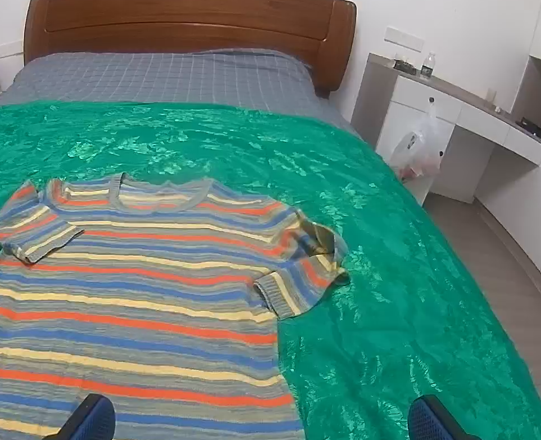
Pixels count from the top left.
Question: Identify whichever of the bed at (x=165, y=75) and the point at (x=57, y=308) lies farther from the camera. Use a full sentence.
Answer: Ranking the bed at (x=165, y=75) and the point at (x=57, y=308) by depth, the farther comes out as the bed at (x=165, y=75).

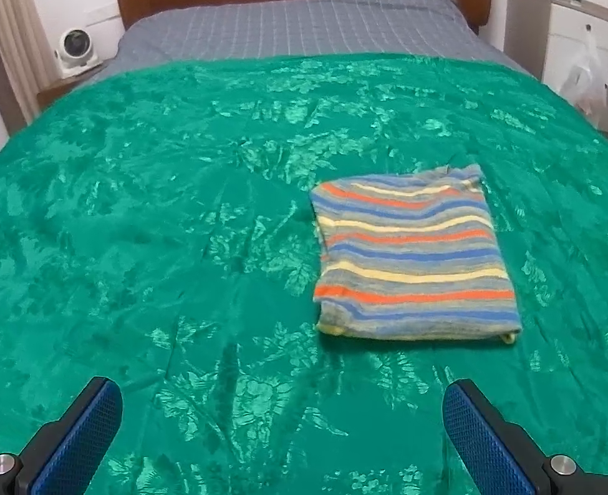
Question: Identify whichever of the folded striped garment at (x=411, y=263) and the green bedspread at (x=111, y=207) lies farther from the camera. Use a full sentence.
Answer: Ranking the folded striped garment at (x=411, y=263) and the green bedspread at (x=111, y=207) by depth, the farther comes out as the green bedspread.

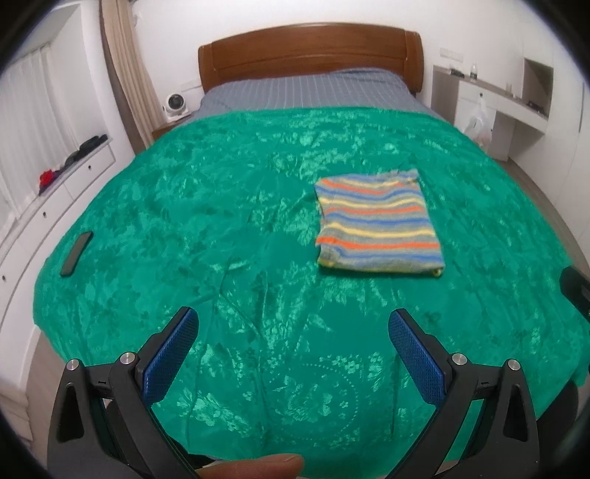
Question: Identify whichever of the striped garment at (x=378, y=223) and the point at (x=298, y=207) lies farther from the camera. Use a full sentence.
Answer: Ranking the striped garment at (x=378, y=223) and the point at (x=298, y=207) by depth, the farther comes out as the point at (x=298, y=207).

